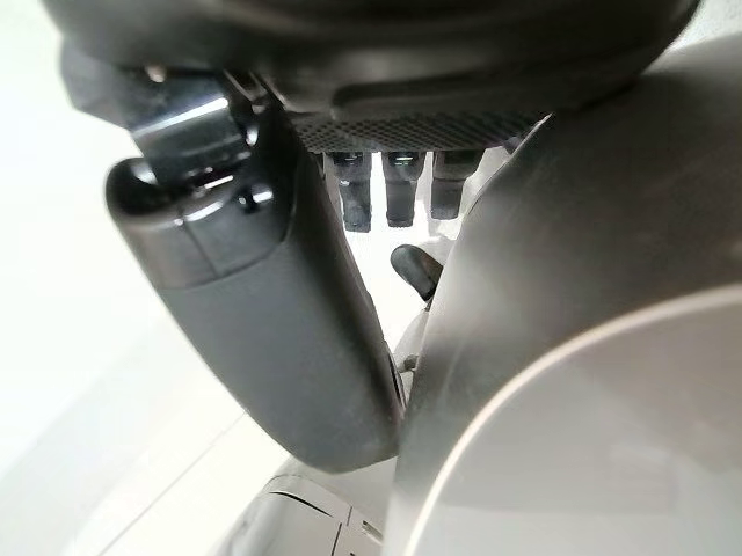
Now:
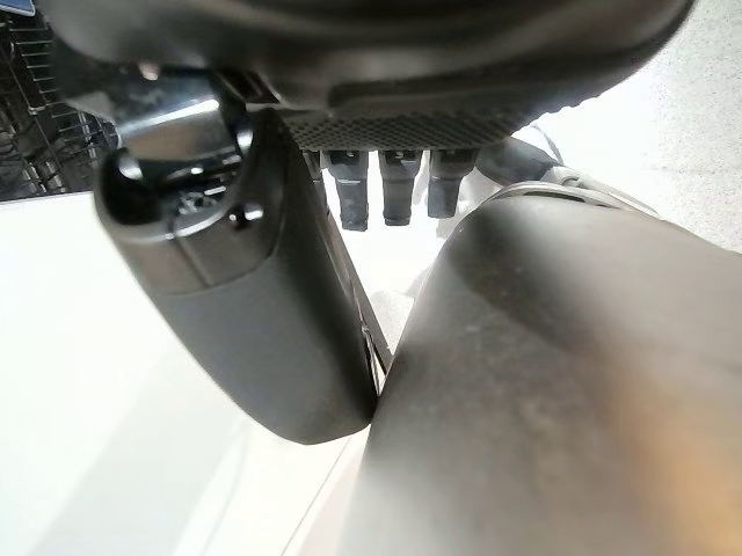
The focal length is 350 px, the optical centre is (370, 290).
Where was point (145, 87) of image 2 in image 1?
on the gripper
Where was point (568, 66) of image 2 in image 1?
on the gripper
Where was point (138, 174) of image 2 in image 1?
moved
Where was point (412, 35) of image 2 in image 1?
on the gripper
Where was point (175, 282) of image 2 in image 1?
on the gripper
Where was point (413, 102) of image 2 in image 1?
on the gripper
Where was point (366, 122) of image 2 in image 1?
on the gripper
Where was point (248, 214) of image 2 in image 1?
moved
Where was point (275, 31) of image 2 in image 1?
on the gripper
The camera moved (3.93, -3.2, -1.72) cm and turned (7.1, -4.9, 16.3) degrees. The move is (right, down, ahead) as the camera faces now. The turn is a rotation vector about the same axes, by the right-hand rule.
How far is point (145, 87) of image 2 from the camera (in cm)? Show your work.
Same point in image 1: it moves with the camera, so can't triangulate
Depth by eye ≈ 4.6 cm
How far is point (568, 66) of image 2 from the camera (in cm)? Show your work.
Same point in image 1: it moves with the camera, so can't triangulate
Depth by eye ≈ 4.9 cm
